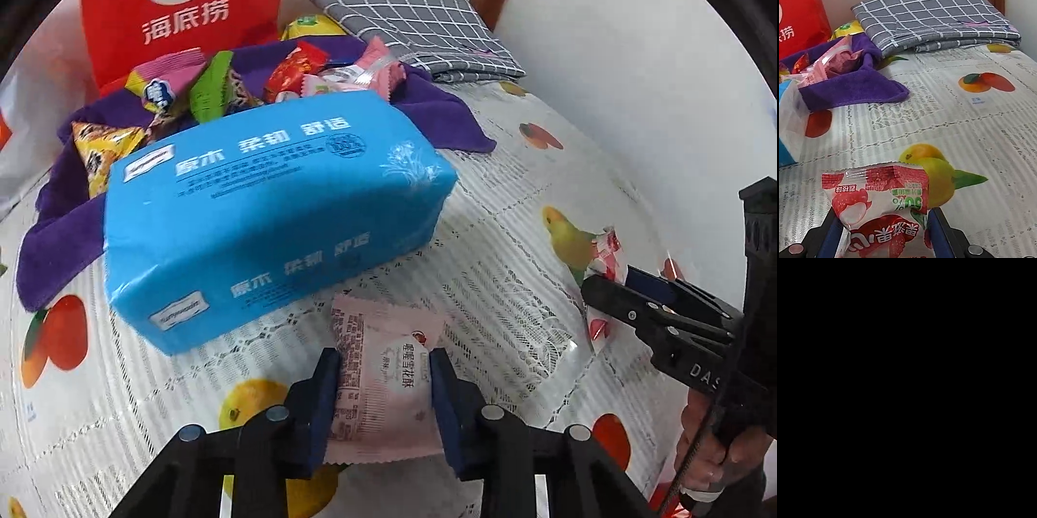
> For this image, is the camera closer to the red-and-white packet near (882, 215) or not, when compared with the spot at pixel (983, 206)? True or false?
True
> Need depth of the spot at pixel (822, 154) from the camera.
18 cm
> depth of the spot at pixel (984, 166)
16 cm
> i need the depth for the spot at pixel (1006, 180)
14 cm
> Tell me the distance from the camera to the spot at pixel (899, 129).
20 cm
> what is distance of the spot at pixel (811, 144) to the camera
20 cm
